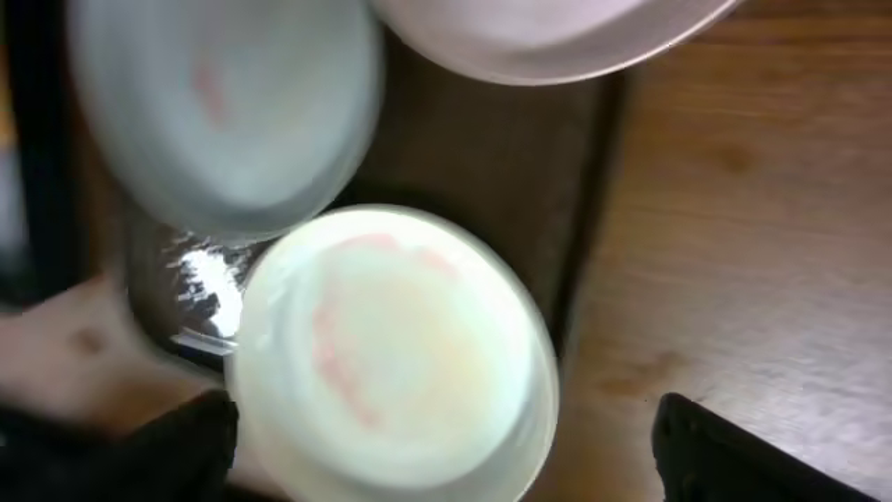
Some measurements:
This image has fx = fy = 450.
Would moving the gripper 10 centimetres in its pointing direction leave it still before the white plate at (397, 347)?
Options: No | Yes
Yes
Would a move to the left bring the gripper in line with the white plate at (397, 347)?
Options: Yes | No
Yes
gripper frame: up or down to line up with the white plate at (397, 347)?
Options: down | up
down
